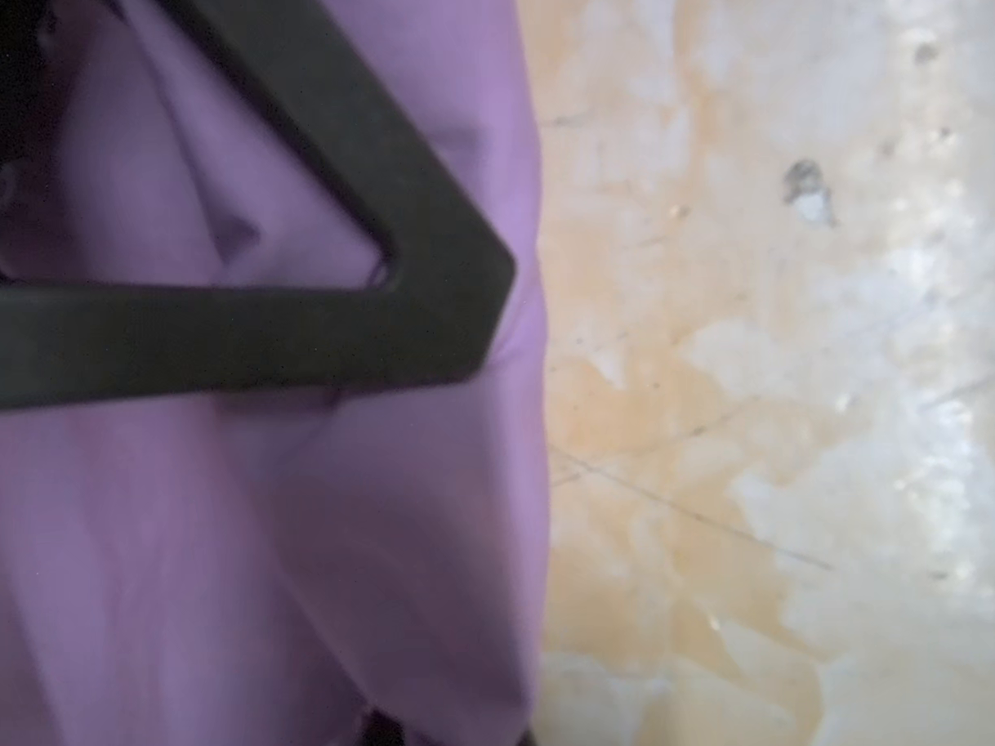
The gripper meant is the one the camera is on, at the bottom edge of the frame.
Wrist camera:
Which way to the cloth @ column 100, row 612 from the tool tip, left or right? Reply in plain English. Relative to my fingers, the cloth is on my left.
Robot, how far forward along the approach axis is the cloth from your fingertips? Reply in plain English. The fingertips would come level with the cloth after a forward move of 2.5 centimetres.
